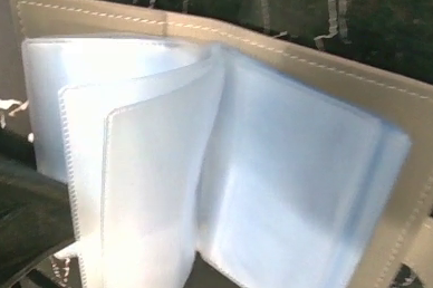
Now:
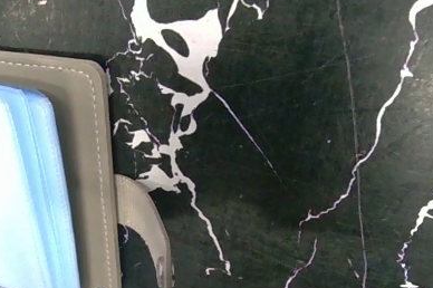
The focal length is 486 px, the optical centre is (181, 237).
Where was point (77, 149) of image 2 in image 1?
[408, 186]
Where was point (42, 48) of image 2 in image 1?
[424, 75]
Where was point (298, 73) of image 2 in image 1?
out of view
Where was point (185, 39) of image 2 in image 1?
out of view
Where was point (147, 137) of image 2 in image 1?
out of view
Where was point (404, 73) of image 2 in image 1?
out of view
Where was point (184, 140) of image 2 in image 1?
out of view
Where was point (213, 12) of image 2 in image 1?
out of view
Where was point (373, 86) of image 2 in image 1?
out of view
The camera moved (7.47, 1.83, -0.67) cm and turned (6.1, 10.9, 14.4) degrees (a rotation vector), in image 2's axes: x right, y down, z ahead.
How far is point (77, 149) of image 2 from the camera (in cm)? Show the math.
Same point in image 1: (408, 186)
Lens distortion: small
With the camera's turn undone = (408, 186) rotated by (-6.1, -10.9, -14.4) degrees = (291, 199)
Shift in x = 291 - 77 = 214 px
Pixels from centre = 291 - 181 = 110 px
Depth = (focal length × move right - pixels from centre × move ahead) / shift = (486 × 7.47 - 110 × (-0.67)) / 214 = (3630.42 - (-73.7)) / 214 = 3704.12 / 214 = 17.3 cm
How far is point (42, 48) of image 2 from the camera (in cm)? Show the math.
Same point in image 1: (424, 75)
Lens distortion: small
With the camera's turn undone = (424, 75) rotated by (-6.1, -10.9, -14.4) degrees = (276, 100)
Shift in x = 276 - 42 = 234 px
Pixels from centre = 276 - 181 = 95 px
Depth = (focal length × move right - pixels from centre × move ahead) / shift = (486 × 7.47 - 95 × (-0.67)) / 234 = (3630.42 - (-63.65)) / 234 = 3694.07 / 234 = 15.8 cm
